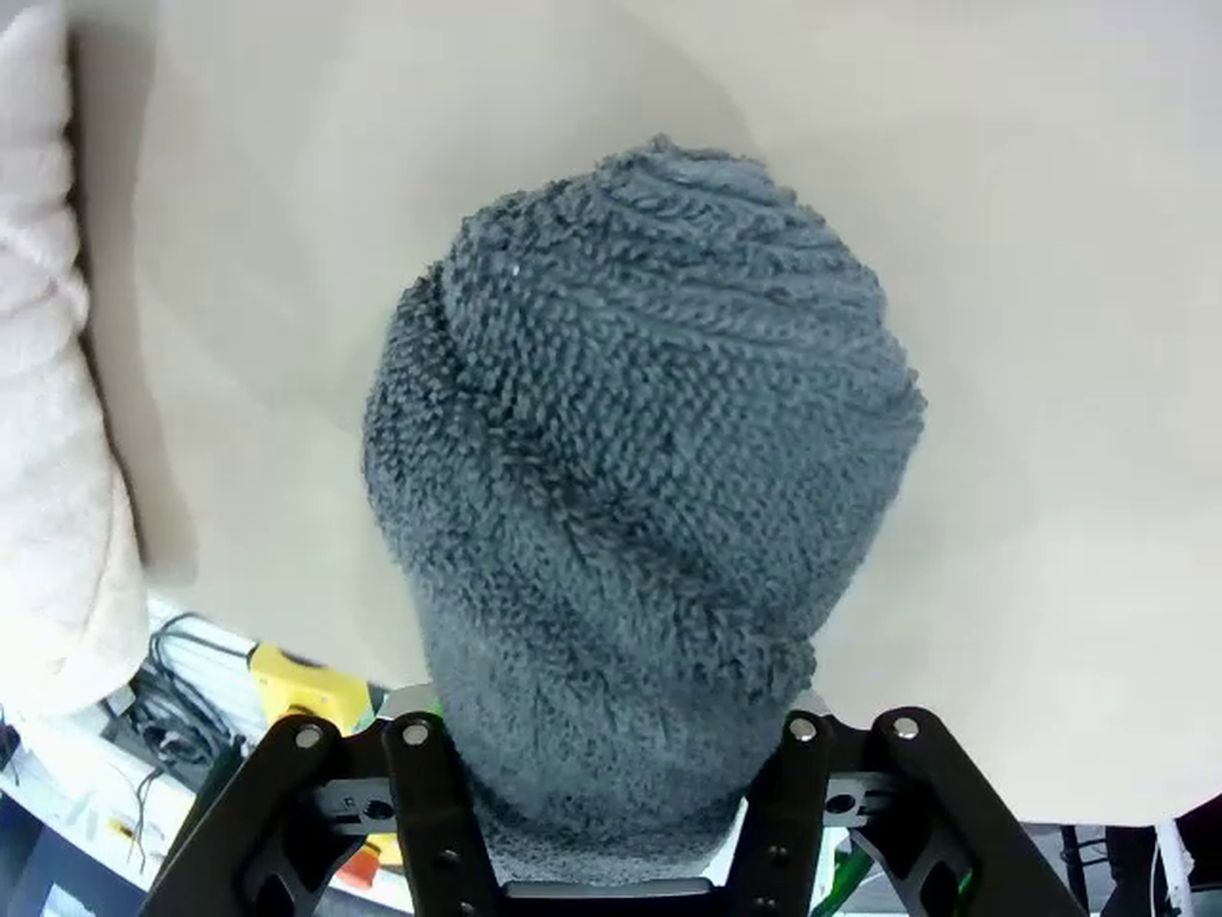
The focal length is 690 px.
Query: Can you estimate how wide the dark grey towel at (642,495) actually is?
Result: Maybe 7.4 centimetres.
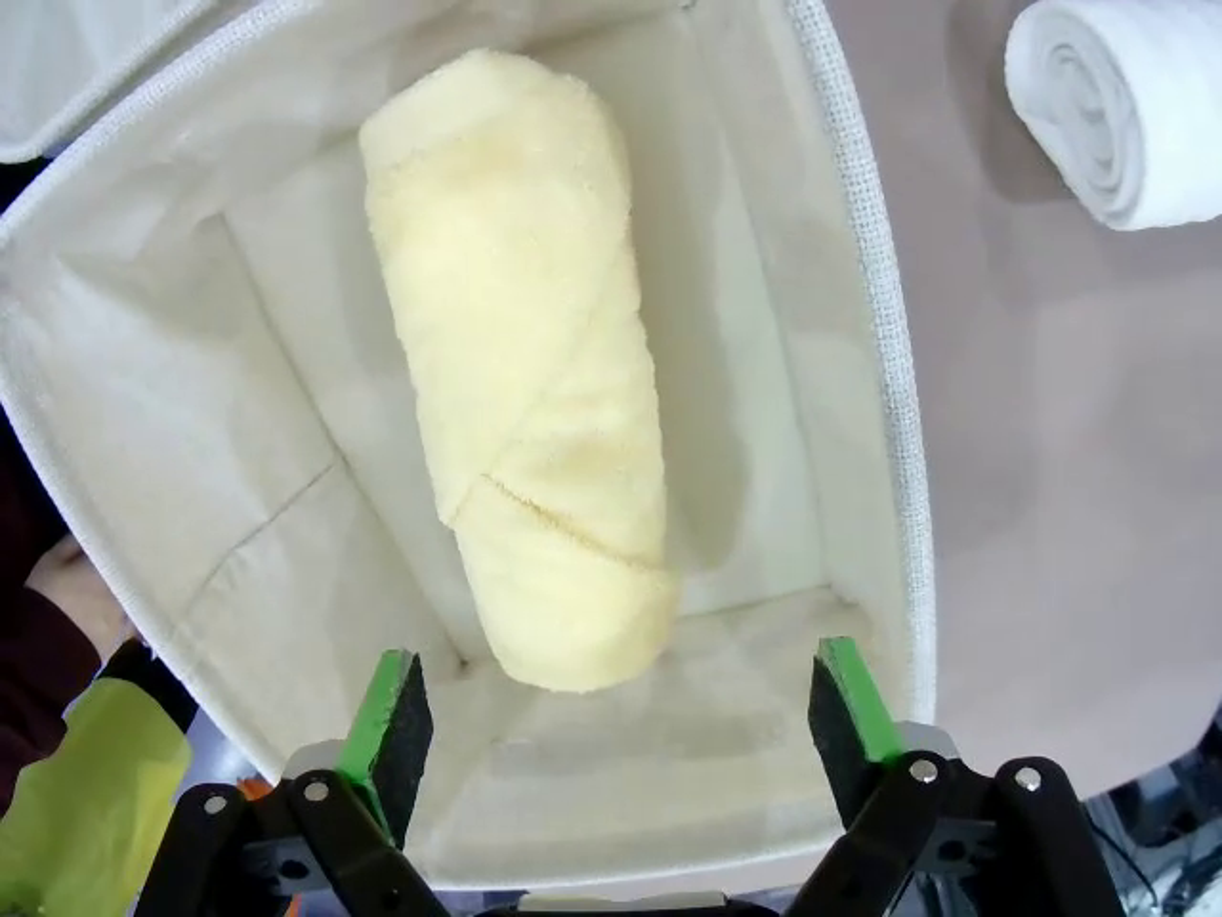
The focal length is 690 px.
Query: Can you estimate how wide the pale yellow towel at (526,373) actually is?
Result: Maybe 7.9 centimetres.
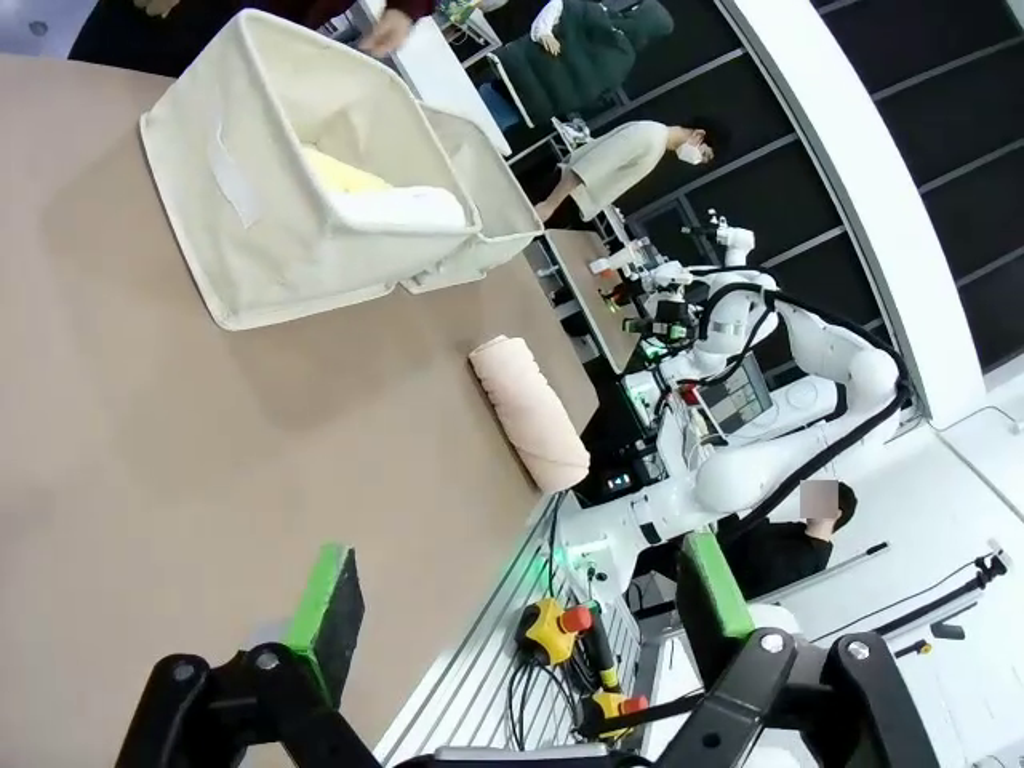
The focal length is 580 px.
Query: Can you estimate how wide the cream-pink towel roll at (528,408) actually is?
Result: Maybe 8.2 centimetres.
